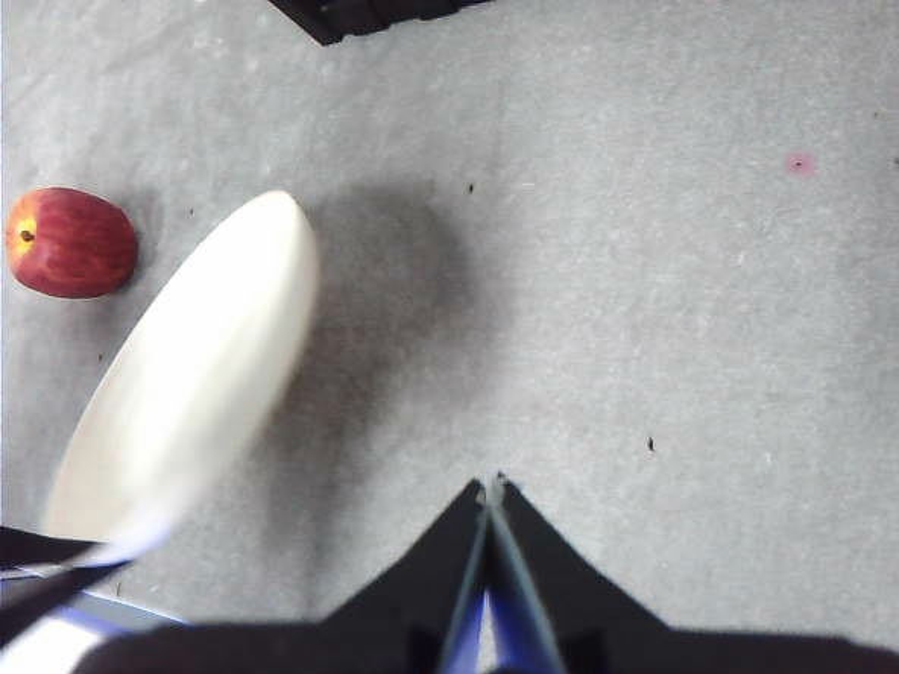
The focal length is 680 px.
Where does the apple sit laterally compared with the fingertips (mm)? left: 268
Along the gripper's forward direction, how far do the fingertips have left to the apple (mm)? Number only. 316
